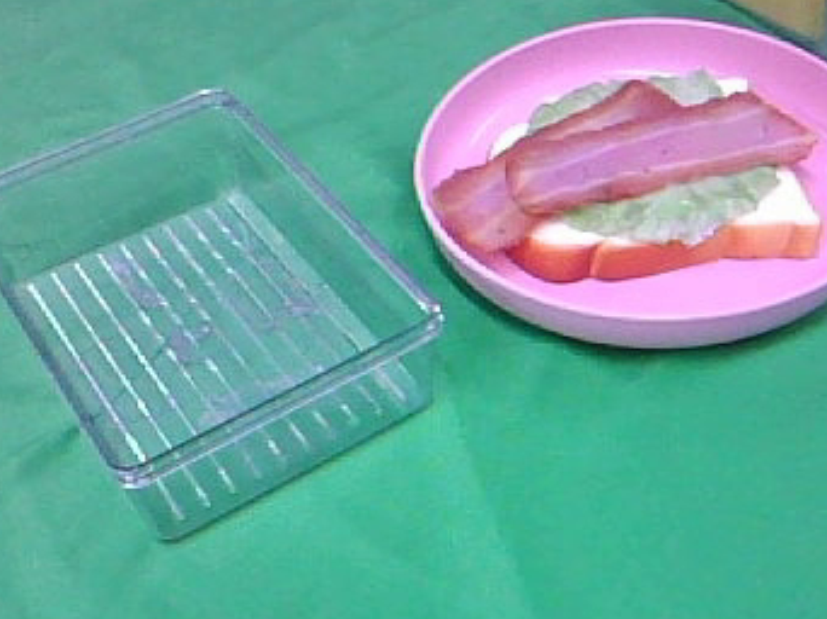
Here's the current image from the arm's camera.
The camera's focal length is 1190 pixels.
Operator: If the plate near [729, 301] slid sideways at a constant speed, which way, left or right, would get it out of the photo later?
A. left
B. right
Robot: A
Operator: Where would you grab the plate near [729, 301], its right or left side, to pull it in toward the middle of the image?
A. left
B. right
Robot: A
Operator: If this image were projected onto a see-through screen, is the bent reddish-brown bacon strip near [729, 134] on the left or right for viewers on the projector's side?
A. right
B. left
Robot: A
